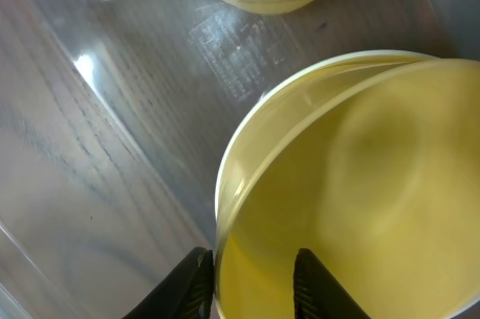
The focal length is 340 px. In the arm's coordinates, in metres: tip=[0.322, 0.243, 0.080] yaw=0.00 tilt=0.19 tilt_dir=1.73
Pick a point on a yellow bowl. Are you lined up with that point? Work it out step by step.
Yellow bowl: pixel (397, 189)
Going straight down, the gripper lands at: (255, 175)
Error right in the picture ≈ 0.062 m
Error up in the picture ≈ 0.006 m, ignoring height (the point only appears below the landing spot because of the viewpoint)
Picture right, in the arm's axes = (cos(yaw), sin(yaw)) = (cos(0.00), sin(0.00)) = (1.000, 0.000)
Picture up, in the arm's axes = (-sin(yaw), cos(yaw)) = (0.000, 1.000)
Move = error right × picture right + error up × picture up = 0.062 × (1.000, 0.000) + 0.006 × (0.000, 1.000) = (0.062, 0.006) m
Goal = tip + move = (0.322, 0.243) + (0.062, 0.006) = (0.384, 0.249) m
Distance to move = √(0.062² + 0.006²) = 0.062 m
Lined up (within 0.02 m)? 0.062 ≥ 0.02, so no
